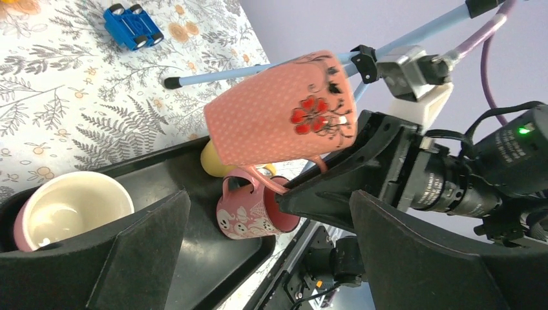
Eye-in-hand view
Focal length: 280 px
**distance camera the pink mug at (282,119)
(Unit: cm) Round it.**
Roughly 19 cm from the viewpoint.

